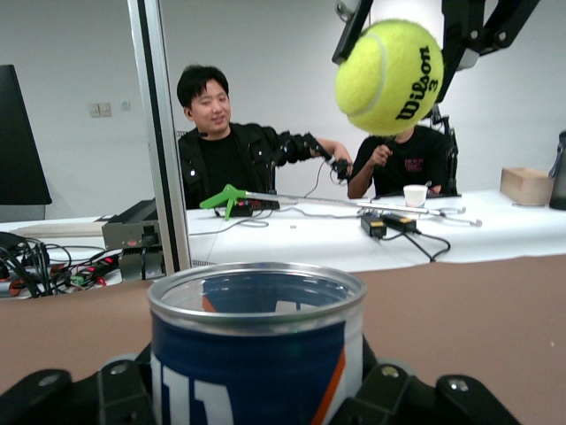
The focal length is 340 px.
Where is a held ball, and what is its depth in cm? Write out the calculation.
Pixel: (389, 74)
Endpoints: (352, 50), (432, 107)
Apparent span = sqrt((432 - 352)^2 + (107 - 50)^2) = 98 px
Real span: about 8.4 cm
Distance = focal length * real span / apparent span = 340 * 8.4 / 98 = 29.1 cm
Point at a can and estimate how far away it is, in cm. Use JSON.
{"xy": [257, 346], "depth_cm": 8.7}
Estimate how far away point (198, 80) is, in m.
1.321
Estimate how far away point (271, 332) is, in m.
0.088
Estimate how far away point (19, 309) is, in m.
0.579
